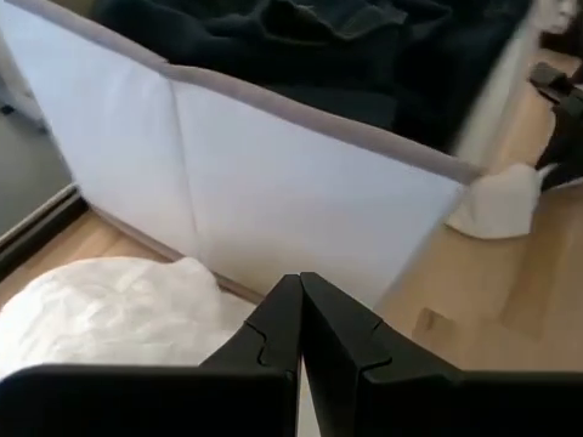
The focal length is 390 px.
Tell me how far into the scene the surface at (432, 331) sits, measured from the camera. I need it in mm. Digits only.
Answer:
341
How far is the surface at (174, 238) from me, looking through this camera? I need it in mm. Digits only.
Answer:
333
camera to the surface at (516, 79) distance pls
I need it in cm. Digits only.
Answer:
24.9
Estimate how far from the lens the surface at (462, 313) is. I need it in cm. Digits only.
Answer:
35.4
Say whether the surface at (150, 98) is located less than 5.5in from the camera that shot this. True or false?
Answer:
False.
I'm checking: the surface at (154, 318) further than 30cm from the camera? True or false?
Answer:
False.
